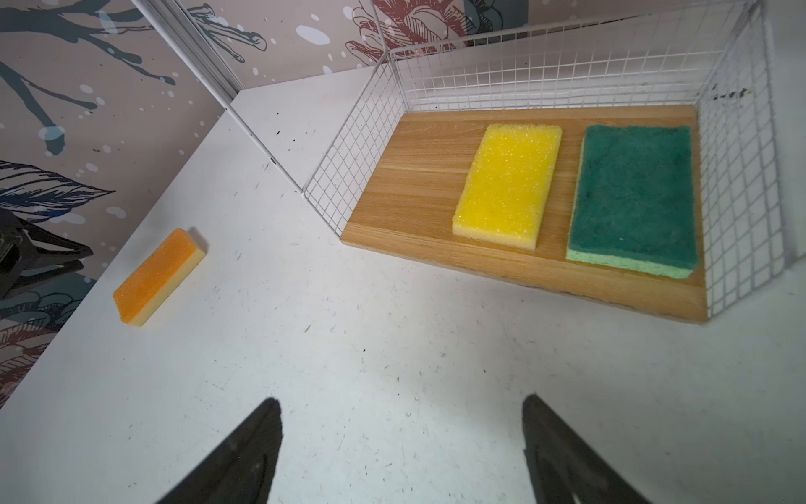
**Question:** The arm must reach the yellow sponge at column 502, row 202, starting from the green sponge at column 634, row 229; which direction across the image is that, right or left?
1) right
2) left
**Answer:** 2)

**Question:** Which direction should a lid resting on the yellow sponge at column 502, row 202 be shifted in the image to cover the green sponge at column 634, row 229 instead, right or left?
1) left
2) right
**Answer:** 2)

